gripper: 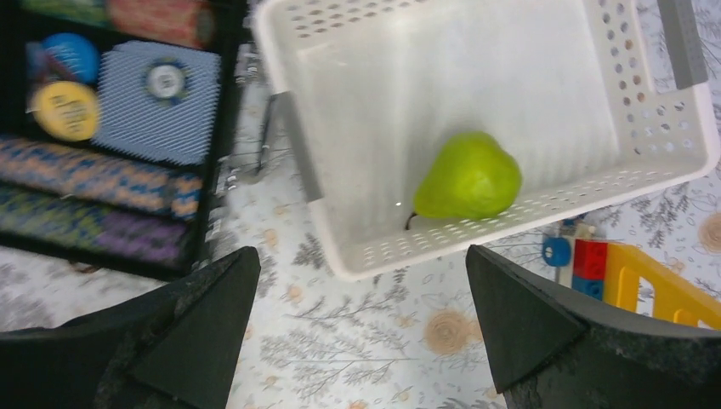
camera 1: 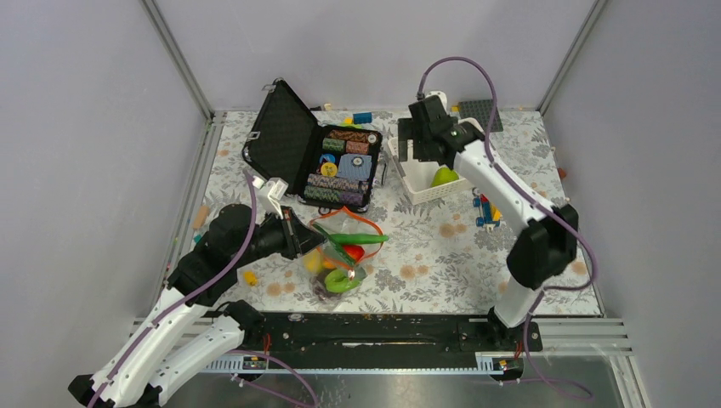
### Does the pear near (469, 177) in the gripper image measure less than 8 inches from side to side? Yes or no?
Yes.

